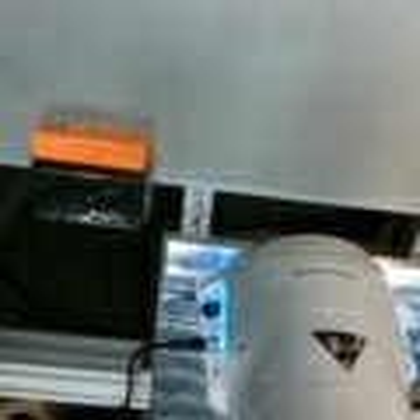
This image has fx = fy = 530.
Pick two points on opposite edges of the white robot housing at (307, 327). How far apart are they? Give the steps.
Physical span ≈ 11.9 cm
Opposite edges: (232, 327), (397, 327)
Span in the image = 397 - 232 = 165 px
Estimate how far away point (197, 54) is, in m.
0.261
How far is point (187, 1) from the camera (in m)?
0.250
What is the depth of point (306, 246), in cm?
41.9
